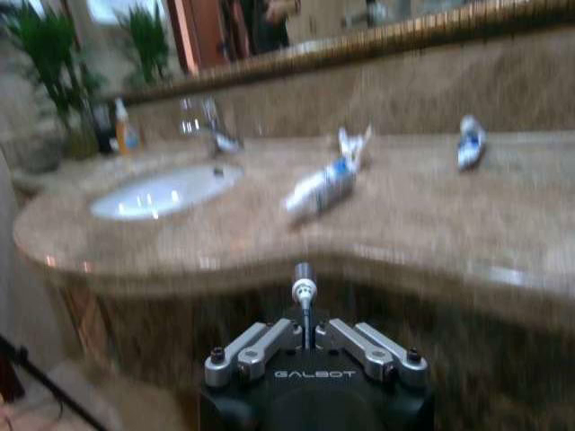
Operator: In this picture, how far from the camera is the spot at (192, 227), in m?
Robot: Looks like 0.470 m.
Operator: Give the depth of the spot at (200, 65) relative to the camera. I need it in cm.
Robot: 253.0 cm or so.
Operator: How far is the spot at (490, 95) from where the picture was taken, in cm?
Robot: Close to 53.7 cm.
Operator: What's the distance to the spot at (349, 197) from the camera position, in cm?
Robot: 45.5 cm.
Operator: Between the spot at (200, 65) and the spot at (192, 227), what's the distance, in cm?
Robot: 238.0 cm or so.
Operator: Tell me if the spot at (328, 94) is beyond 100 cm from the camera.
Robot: No
